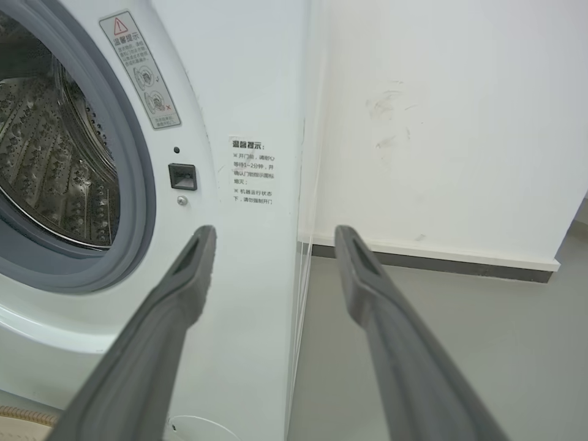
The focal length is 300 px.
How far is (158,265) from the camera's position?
0.999 ft

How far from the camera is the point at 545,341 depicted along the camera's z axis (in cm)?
74.0

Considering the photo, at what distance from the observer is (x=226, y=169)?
8.61 inches

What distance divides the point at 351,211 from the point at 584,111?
579 mm

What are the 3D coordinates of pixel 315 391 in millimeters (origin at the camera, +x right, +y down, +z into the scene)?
(42, 337, 600)

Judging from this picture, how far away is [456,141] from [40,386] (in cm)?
99.8

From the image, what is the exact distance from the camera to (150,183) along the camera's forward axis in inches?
10.20

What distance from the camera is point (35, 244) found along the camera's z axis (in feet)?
1.283

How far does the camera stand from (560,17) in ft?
2.075

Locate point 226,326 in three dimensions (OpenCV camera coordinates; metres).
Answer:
(-0.069, 0.108, 0.303)

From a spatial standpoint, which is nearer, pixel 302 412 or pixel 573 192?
pixel 302 412

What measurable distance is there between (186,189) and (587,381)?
895 millimetres

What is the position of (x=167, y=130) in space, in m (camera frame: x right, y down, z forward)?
(-0.100, -0.072, 0.231)

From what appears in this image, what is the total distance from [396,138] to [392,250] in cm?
32.9

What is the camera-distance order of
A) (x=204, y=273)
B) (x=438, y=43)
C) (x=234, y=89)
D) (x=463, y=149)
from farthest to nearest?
(x=463, y=149) → (x=438, y=43) → (x=234, y=89) → (x=204, y=273)

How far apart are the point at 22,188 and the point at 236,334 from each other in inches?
20.90

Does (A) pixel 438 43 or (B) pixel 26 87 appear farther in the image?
(A) pixel 438 43

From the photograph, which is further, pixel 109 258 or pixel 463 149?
pixel 463 149

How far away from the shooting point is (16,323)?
38.1 centimetres

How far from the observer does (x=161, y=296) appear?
0.077 metres

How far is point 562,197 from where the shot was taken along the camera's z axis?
0.803m

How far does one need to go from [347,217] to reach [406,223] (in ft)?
0.542

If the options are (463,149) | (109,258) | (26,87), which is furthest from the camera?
(463,149)
